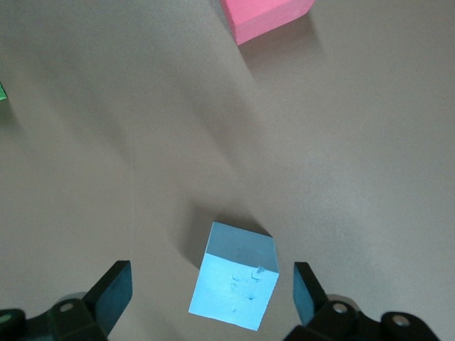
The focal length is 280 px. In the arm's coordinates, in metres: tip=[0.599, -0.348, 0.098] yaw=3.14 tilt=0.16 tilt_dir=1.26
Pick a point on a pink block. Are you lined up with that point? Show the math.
Pink block: at (266, 18)
Spot straight below the gripper: (224, 212)
Offset right in the picture ~ 0.035 m
Offset up in the picture ~ 0.154 m
Picture right, in the arm's axes = (cos(yaw), sin(yaw)) = (cos(3.14), sin(3.14)) = (-1.000, 0.002)
Picture up, in the arm's axes = (-sin(yaw), cos(yaw)) = (-0.002, -1.000)
Move = offset right * picture right + offset up * picture up = 0.035 * (-1.000, 0.002) + 0.154 * (-0.002, -1.000) = (-0.035, -0.154) m
Goal = tip + move = (0.599, -0.348) + (-0.035, -0.154) = (0.564, -0.502) m
Distance to move = sqrt((-0.035)**2 + (-0.154)**2) = 0.158 m
Lined up (within 0.02 m)? 0.158 >= 0.02, so no
